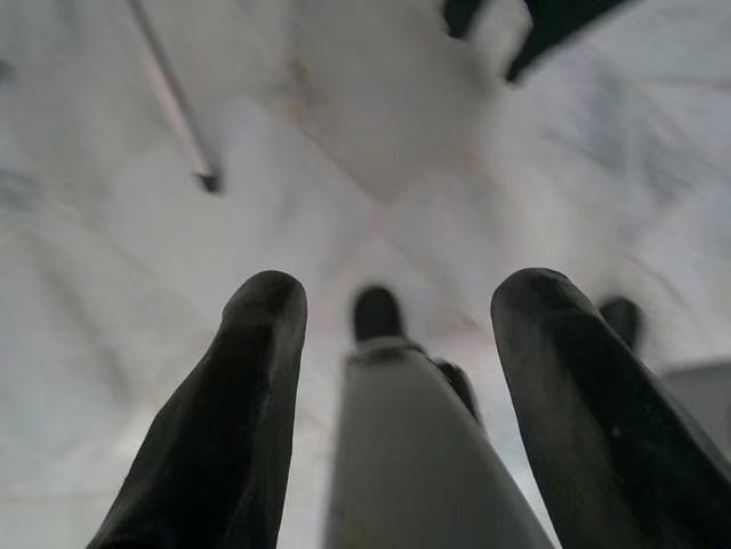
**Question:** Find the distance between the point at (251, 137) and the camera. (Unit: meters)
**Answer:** Approximately 0.610 meters

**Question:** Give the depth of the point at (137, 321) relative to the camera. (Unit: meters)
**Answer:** Approximately 0.644 meters

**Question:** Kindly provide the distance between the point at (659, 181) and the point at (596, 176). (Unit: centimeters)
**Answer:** Approximately 8.0 centimeters

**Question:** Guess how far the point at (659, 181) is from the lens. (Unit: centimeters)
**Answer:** Approximately 59.1 centimeters

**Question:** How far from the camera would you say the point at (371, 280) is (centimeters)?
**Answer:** Approximately 61.8 centimeters

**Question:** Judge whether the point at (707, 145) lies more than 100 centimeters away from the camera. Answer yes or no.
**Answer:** No

